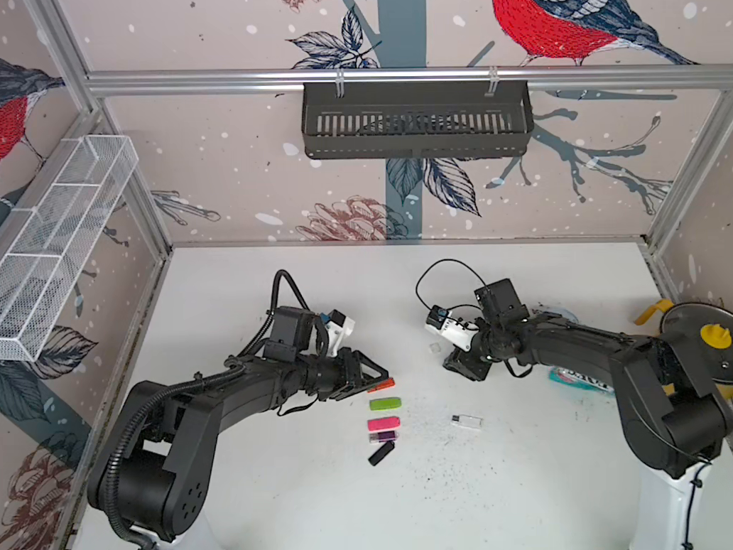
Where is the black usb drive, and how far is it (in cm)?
(379, 455), 89.9 cm
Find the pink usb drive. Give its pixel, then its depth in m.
(373, 424), 0.933 m
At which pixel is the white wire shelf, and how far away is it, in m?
(10, 325), 0.703 m
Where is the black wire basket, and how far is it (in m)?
(341, 119), 0.960 m
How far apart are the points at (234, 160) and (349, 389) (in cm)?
57.5
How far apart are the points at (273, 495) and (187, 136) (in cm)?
72.0
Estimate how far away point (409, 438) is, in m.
0.925
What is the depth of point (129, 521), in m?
0.476
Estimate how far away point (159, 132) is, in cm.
105.5
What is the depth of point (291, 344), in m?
0.765
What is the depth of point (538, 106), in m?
1.022
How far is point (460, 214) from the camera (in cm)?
123.0
